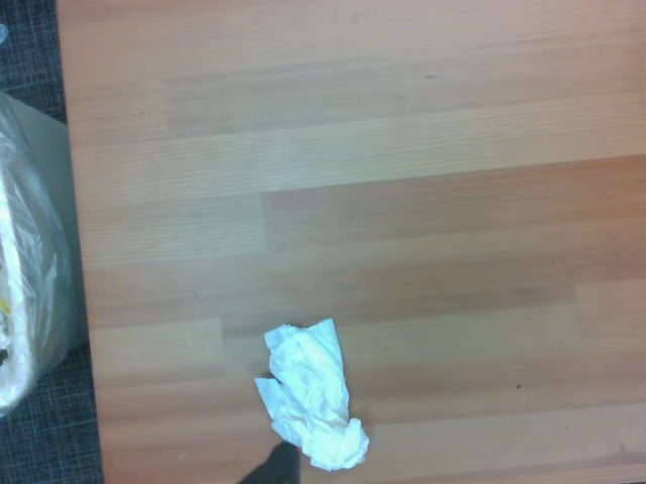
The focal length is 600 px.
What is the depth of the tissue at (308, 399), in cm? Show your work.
True size ~ 6.7 cm
Edges: (267, 411), (346, 388)
Size in the image = sqrt((346 - 267)**2 + (411 - 388)**2) = 82 px
Depth = focal length * true size / size in the image = 600 * 6.7 / 82 = 49.0 cm
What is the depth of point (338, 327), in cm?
49.3
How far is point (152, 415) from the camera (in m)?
0.497
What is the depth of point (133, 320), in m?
0.494
